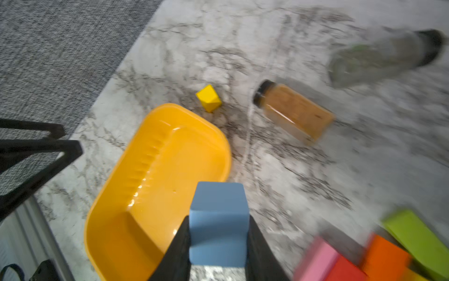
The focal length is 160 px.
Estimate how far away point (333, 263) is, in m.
0.175
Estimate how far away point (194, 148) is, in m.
0.292
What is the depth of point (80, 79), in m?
0.438
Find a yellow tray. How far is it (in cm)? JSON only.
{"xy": [176, 153], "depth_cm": 30.1}
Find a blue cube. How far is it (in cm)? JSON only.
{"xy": [219, 217], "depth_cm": 7.6}
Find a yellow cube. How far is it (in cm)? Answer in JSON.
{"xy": [208, 97], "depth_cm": 27.9}
